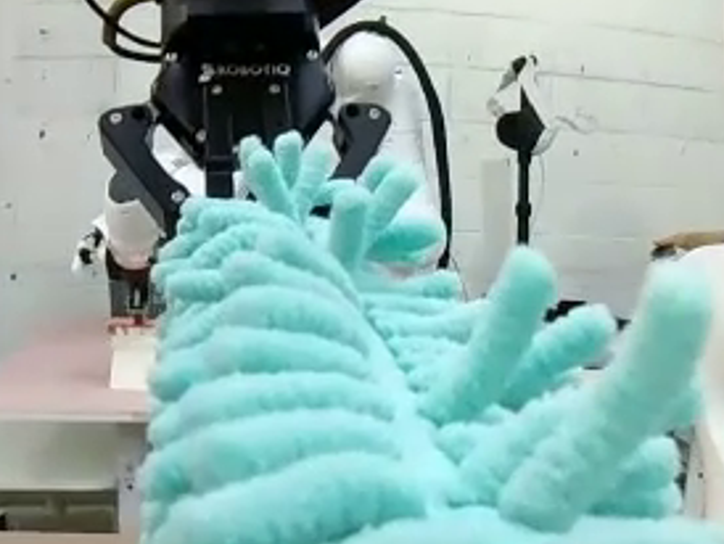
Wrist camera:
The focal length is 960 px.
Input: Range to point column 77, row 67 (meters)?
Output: 3.21 m
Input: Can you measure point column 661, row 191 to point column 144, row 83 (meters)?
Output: 2.00 m
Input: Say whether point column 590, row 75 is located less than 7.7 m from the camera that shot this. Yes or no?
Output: yes
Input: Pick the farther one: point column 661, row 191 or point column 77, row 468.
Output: point column 661, row 191
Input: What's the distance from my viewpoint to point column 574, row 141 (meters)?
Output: 3.57 m
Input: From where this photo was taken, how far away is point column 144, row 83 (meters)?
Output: 3.26 m
